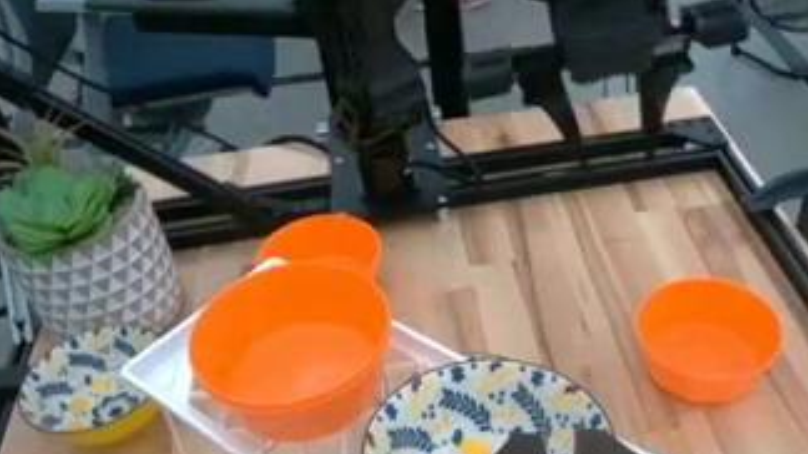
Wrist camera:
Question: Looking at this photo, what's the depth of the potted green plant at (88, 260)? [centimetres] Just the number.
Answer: 68.1

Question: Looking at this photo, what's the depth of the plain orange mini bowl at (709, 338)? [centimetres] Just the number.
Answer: 71.5

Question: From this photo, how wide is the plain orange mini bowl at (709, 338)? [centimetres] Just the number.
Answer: 11.7

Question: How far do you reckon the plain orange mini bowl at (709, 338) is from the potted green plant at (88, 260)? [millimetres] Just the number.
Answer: 538

